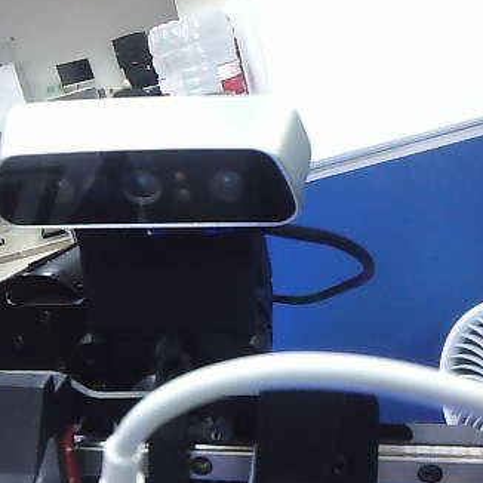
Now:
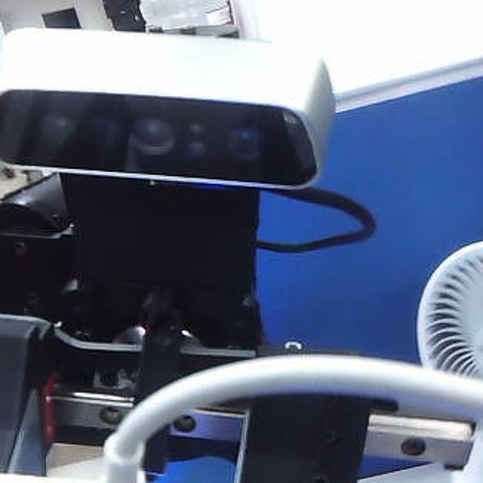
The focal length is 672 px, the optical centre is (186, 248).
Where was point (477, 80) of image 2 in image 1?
out of view
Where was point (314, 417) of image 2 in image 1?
moved
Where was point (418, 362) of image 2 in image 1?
[438, 416]
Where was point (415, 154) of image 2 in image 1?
[427, 211]
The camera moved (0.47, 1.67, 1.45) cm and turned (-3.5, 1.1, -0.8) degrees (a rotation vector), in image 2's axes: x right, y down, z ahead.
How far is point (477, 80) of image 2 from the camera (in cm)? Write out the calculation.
In image 1: out of view, so can't triangulate
Depth by eye ≈ 64.8 cm
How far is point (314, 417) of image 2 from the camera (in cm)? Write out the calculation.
In image 1: it moved, so can't triangulate
Depth by eye ≈ 15.5 cm
